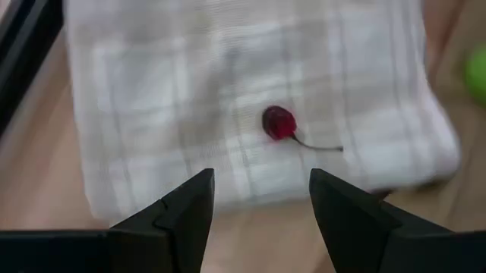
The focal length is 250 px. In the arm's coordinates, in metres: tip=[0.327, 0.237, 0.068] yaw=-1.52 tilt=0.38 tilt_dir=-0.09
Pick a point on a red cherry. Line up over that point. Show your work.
Red cherry: pixel (279, 122)
Spot straight below the gripper: (255, 169)
Error right in the image ≈ 0.014 m
Error up in the image ≈ 0.031 m
Image right, in the arm's axes = (cos(yaw), sin(yaw)) = (cos(-1.52), sin(-1.52)) = (0.051, -0.999)
Image up, in the arm's axes = (-sin(yaw), cos(yaw)) = (0.999, 0.051)
Move = error right × image right + error up × image up = 0.014 × (0.051, -0.999) + 0.031 × (0.999, 0.051) = (0.032, -0.012) m
Goal = tip + move = (0.327, 0.237) + (0.032, -0.012) = (0.359, 0.225) m
Distance to move = √(0.032² + (-0.012)²) = 0.034 m
Lined up to begin with (within 0.02 m)? 0.034 ≥ 0.02, so no
